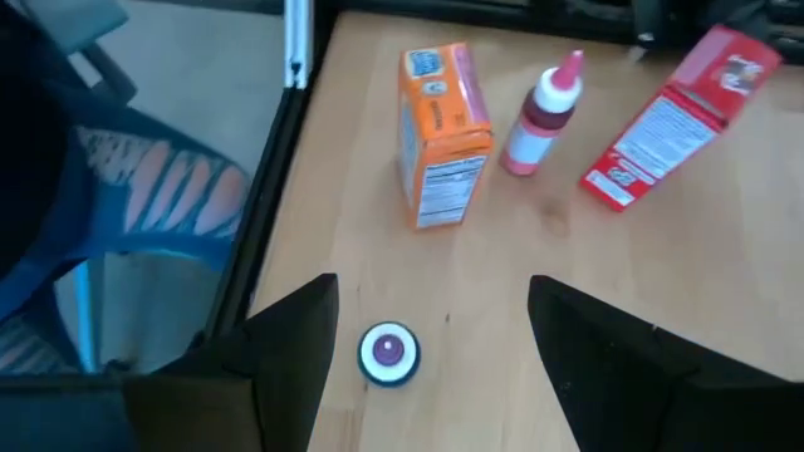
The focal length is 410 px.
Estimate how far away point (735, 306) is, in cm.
30.6
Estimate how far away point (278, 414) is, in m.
0.067
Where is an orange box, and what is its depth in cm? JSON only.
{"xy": [445, 124], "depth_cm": 21.7}
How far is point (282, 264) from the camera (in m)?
0.317
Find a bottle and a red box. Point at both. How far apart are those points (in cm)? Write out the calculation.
Bottle: pixel (548, 106), depth ~ 27.1 cm
Red box: pixel (730, 63), depth ~ 23.6 cm
Difference in the image plane ~ 9.5 cm
Depth difference = 27.1 - 23.6 = 3.5 cm
Straight-line distance = sqrt(difference in the image plane**2 + depth difference**2) = sqrt(9.5**2 + 3.5**2) = 10.1 cm
